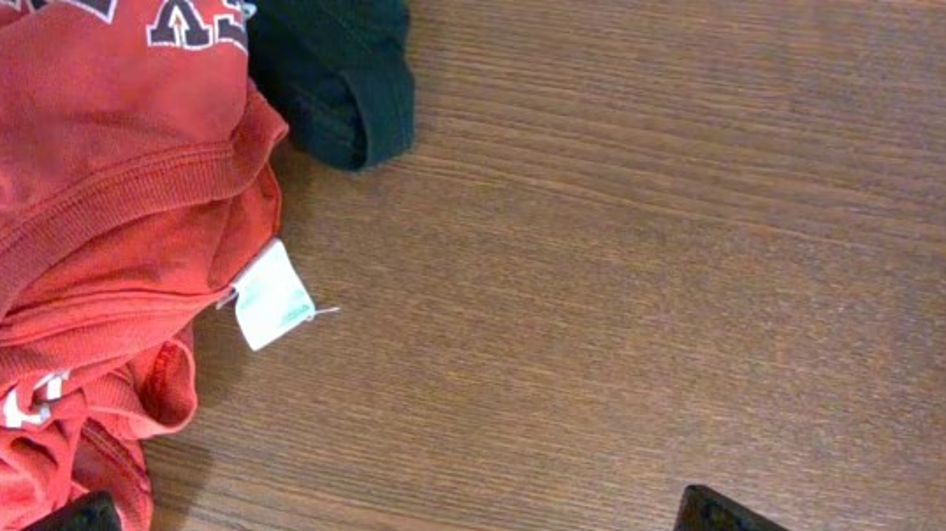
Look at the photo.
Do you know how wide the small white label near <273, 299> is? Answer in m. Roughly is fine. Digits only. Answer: 0.03
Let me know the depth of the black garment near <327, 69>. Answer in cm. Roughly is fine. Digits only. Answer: 23
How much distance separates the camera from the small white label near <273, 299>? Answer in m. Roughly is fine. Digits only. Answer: 0.24
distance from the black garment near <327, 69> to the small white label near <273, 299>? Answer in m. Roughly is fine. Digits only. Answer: 0.10
